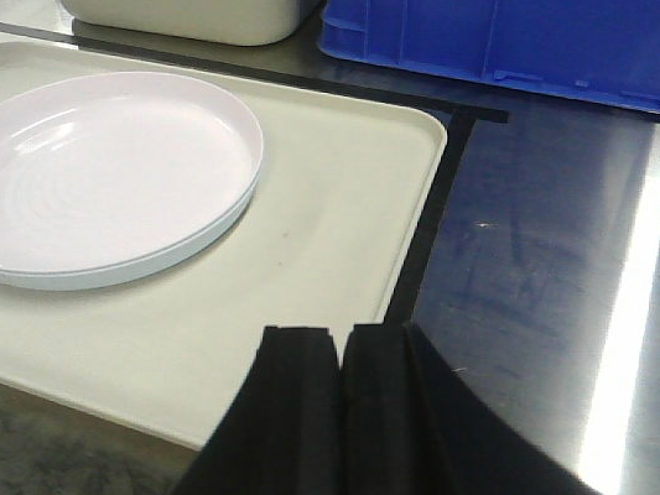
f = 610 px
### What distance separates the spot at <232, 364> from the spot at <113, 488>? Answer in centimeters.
about 6.6 cm

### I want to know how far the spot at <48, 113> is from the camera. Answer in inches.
about 15.6 in

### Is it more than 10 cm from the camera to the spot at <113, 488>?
yes

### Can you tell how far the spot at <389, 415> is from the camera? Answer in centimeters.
about 9.3 cm

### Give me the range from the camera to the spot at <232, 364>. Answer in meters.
about 0.275 m

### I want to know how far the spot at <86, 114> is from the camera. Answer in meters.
about 0.406 m

